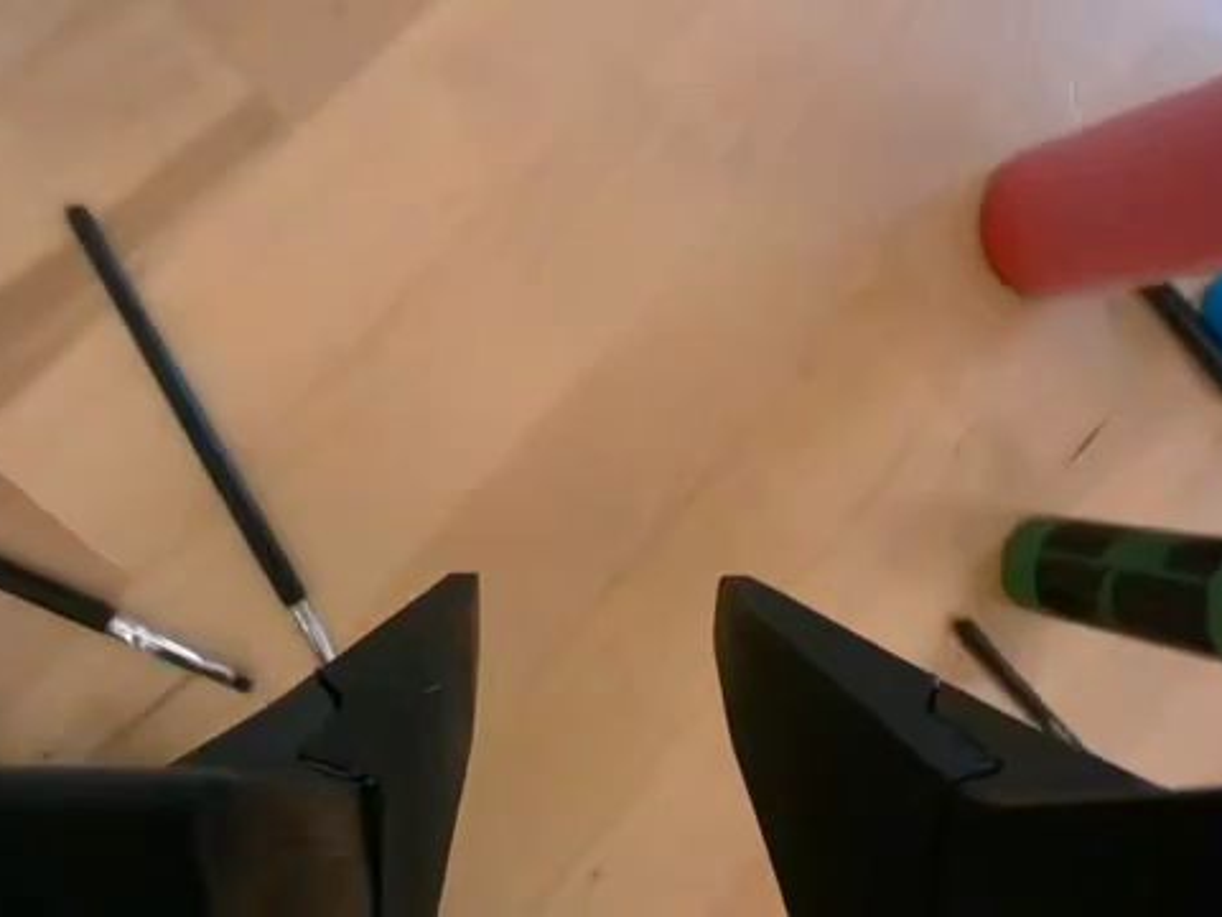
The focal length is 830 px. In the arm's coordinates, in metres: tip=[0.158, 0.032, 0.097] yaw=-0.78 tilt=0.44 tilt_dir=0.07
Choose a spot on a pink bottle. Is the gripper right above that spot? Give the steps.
Pink bottle: pixel (1182, 189)
Going straight down, the gripper lands at: (433, 531)
Gap right in the image ≈ 0.177 m
Gap up in the image ≈ 0.085 m
Image right, in the arm's axes = (cos(yaw), sin(yaw)) = (cos(-0.78), sin(-0.78)) = (0.711, -0.703)
Image up, in the arm's axes = (-sin(yaw), cos(yaw)) = (0.703, 0.711)
Move = gap right × image right + gap up × image up = 0.177 × (0.711, -0.703) + 0.085 × (0.703, 0.711) = (0.186, -0.064) m
New position = tip + move = (0.158, 0.032) + (0.186, -0.064) = (0.344, -0.032) m
Length of the move = √(0.186² + (-0.064)²) = 0.197 m
Lined up (within 0.02 m)? 0.197 ≥ 0.02, so no
